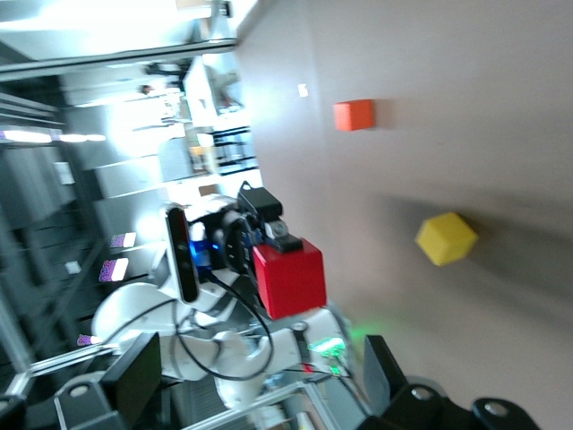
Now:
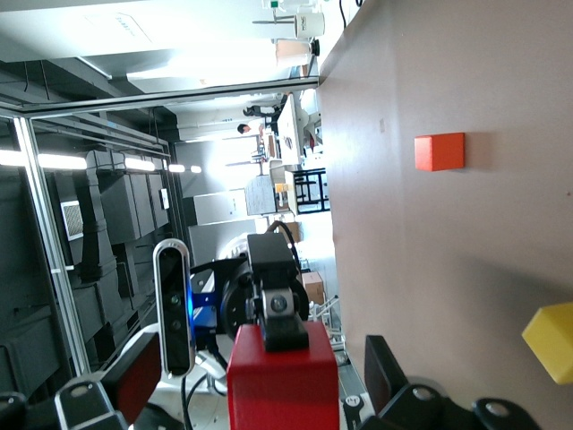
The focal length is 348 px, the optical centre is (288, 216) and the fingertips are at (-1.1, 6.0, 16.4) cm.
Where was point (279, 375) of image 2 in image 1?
[291, 263]
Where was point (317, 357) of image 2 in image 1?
[309, 252]
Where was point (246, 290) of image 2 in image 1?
[238, 231]
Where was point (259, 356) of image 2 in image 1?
[277, 256]
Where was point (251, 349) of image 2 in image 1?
[270, 254]
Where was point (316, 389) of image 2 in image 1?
[311, 268]
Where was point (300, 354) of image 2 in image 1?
[299, 252]
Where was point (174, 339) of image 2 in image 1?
[185, 276]
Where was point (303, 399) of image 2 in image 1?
[305, 274]
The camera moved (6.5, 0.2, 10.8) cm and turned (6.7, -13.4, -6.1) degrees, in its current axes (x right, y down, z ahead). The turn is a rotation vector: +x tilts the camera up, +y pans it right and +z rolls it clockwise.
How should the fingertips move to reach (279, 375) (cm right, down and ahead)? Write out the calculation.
Same point in image 1: (291, 263)
Lens distortion: small
Corrected for the turn = (291, 263) rotated by (-6.7, 13.4, 6.1) degrees = (367, 312)
Parallax in x = 367 - 279 = 88 px
Pixels from centre = 367 - 288 = 79 px
Depth = (focal length · move right - pixels from centre · move ahead) / parallax = (348 · 6.5 - 79 · 10.8) / 88 = (2262 - 853.2) / 88 = 1408.8 / 88 = 16.0 cm
Right of the camera = (x - centre x) · depth / focal length = (279 - 288) · 16.0 / 348 = -0.4 cm
Down from the camera = (y - centre y) · depth / focal length = (375 - 216) · 16.0 / 348 = 7.3 cm
Offset = (right, down, depth) - fingertips = (-0.4, 7.3, 16.0) - (-1.1, 6.0, 16.4) = (0.7, 1.3, -0.4) cm
If I closed now, would that point be between the fingertips? maybe
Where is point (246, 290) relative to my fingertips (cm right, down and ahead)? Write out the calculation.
Same point in image 1: (238, 231)
Lens distortion: small
Corrected for the turn = (238, 231) rotated by (-6.7, 13.4, 6.1) degrees = (316, 271)
Parallax in x = 316 - 246 = 70 px
Pixels from centre = 316 - 288 = 28 px
Depth = (focal length · move right - pixels from centre · move ahead) / parallax = (348 · 6.5 - 28 · 10.8) / 70 = (2262 - 302.4) / 70 = 1959.6 / 70 = 28.0 cm
Right of the camera = (x - centre x) · depth / focal length = (246 - 288) · 28.0 / 348 = -3.4 cm
Down from the camera = (y - centre y) · depth / focal length = (290 - 216) · 28.0 / 348 = 6.0 cm
Offset = (right, down, depth) - fingertips = (-3.4, 6.0, 28.0) - (-1.1, 6.0, 16.4) = (-2.3, 0.0, 11.6) cm
If I closed now, would that point be between the fingertips? no
